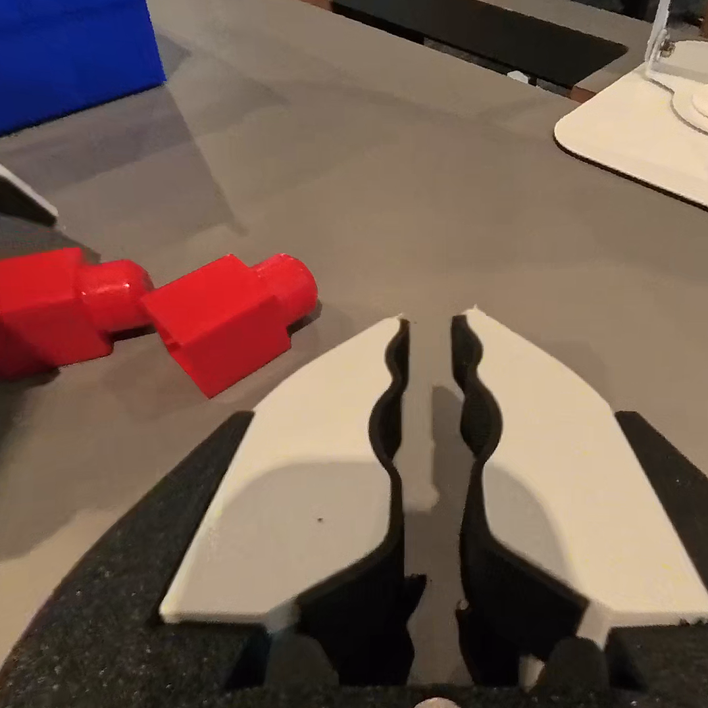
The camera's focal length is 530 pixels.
Going by depth from the camera, is the spot at (530,155) the nearer one relative to the spot at (16,608)?
No

Going by depth from the camera, is the spot at (426,74) the nearer one relative to the spot at (312,181)?
No

Going by depth from the camera, is the spot at (516,257) the nearer one relative to the spot at (651,61)?
Yes

How far is the spot at (424,20) from me, looking through this camera?
45.7 cm

Distance, the spot at (16,608) to the spot at (424,20)?
48.7 cm

